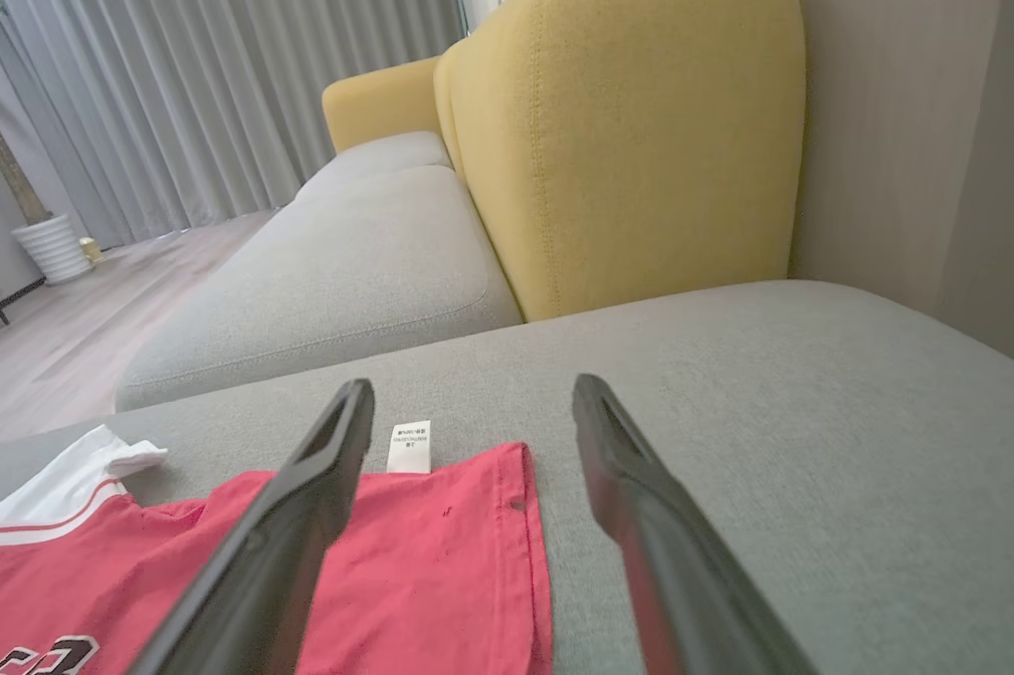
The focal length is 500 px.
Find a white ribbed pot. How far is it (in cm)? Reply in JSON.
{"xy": [52, 249], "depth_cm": 293.7}
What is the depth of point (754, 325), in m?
0.389
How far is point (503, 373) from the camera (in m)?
0.388
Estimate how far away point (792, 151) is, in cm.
51.3
